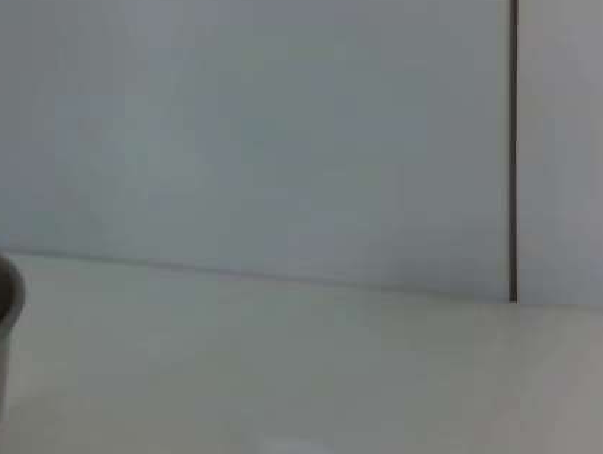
<question>Need to know the nearer one: the surface at <192, 386> or the surface at <217, 92>.
A. the surface at <217, 92> B. the surface at <192, 386></question>
<answer>B. the surface at <192, 386></answer>
<question>The surface at <488, 24> is how far from the camera?
A. 30 inches B. 17 inches</question>
<answer>B. 17 inches</answer>
<question>Estimate the camera's range to the surface at <372, 189>.
A. 28 inches B. 19 inches C. 9 inches D. 13 inches</question>
<answer>B. 19 inches</answer>
<question>Camera-to-surface at <272, 386> range?
A. 51 inches B. 15 inches C. 28 inches</question>
<answer>B. 15 inches</answer>
<question>In three-dimensional space, how far apart are the surface at <192, 386> and the surface at <488, 24>?
A. 5 inches B. 9 inches</question>
<answer>B. 9 inches</answer>
